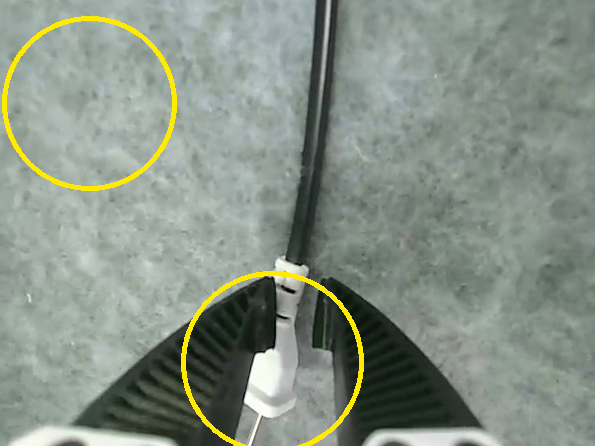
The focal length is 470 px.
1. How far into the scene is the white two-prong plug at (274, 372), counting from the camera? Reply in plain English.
The distance from the camera to the white two-prong plug at (274, 372) is 12.9 cm.
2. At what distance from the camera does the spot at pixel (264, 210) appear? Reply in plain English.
The spot at pixel (264, 210) appears at a camera distance of 12.4 cm.
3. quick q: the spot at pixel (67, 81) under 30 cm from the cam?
yes
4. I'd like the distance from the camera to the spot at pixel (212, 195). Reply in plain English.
From the viewpoint of this photo, the spot at pixel (212, 195) is 12.4 cm away.
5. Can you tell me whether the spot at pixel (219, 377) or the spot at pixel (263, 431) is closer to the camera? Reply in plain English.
Of the spot at pixel (219, 377) and the spot at pixel (263, 431), the camera is closer to the spot at pixel (219, 377).
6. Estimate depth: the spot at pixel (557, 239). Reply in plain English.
The spot at pixel (557, 239) has a depth from the camera of 12.2 cm.
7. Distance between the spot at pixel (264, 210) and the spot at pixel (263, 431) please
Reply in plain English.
Measured in 3D, the distance from the spot at pixel (264, 210) to the spot at pixel (263, 431) is 7.1 cm.
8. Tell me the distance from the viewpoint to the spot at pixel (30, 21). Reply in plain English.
From the look of it, the spot at pixel (30, 21) is 11.4 cm from the camera.
